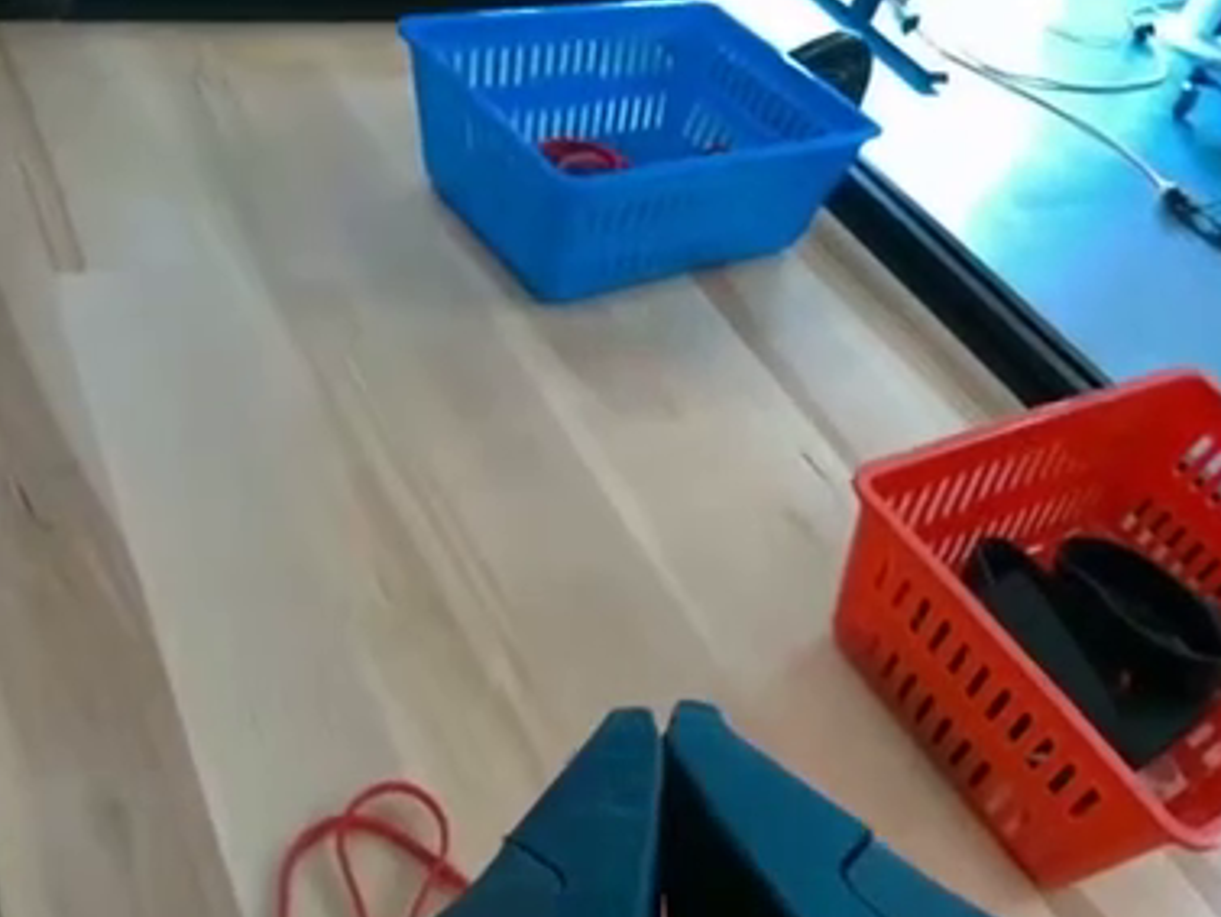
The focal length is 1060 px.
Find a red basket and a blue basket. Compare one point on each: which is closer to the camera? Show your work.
Red basket: pixel (1144, 461), depth: about 33.5 cm
Blue basket: pixel (639, 79), depth: about 45.1 cm
Compare the depths: 33.5 < 45.1
Answer: red basket
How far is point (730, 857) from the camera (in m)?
0.074
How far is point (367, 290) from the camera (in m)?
0.361
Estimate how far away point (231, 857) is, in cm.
22.3
